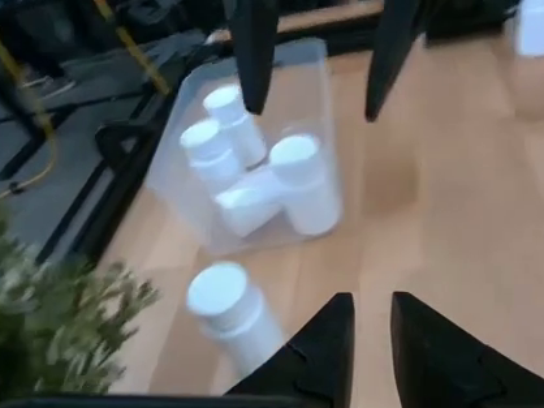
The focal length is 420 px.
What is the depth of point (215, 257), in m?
0.355
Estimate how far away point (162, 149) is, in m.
0.338
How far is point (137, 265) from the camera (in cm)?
36.9
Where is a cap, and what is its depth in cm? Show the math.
Position in the image: (297, 163)
Opposite edges: (270, 167), (320, 154)
Apparent size = √((320 - 270)² + (167 - 154)²) = 52 px
Actual size ≈ 3.7 cm
Distance = focal length × actual size / apparent size = 420 × 3.7 / 52 = 29.9 cm
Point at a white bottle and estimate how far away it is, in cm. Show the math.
Position in the image: (225, 300)
Opposite edges: (209, 335), (261, 295)
Apparent size = √((261 - 209)² + (335 - 295)²) = 66 px
Actual size ≈ 3.7 cm
Distance = focal length × actual size / apparent size = 420 × 3.7 / 66 = 23.5 cm
